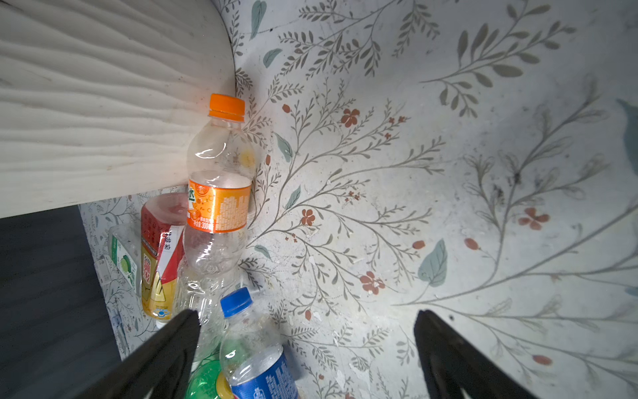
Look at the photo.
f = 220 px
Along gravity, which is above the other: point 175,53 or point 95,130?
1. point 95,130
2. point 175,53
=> 1
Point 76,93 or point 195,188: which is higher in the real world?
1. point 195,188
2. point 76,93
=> 2
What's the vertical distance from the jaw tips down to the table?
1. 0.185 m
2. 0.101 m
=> 2
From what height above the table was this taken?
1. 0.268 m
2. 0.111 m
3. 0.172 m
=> 3
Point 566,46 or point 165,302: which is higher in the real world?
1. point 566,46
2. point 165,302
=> 2
